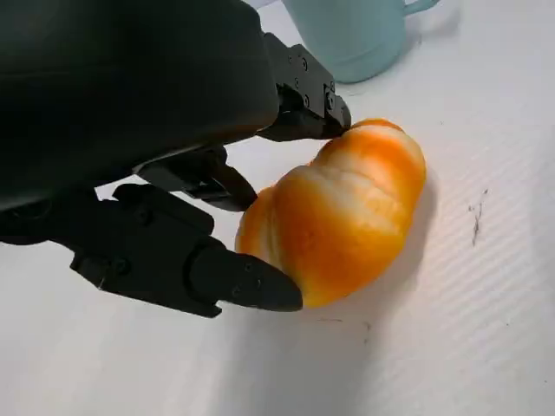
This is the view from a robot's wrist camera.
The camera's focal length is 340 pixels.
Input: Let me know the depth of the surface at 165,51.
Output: approx. 6.3 cm
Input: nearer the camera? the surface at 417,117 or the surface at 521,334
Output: the surface at 521,334
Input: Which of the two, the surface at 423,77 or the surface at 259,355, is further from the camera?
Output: the surface at 423,77
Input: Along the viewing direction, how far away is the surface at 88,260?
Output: approx. 8.1 cm
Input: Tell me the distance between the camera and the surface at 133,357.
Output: approx. 21.7 cm
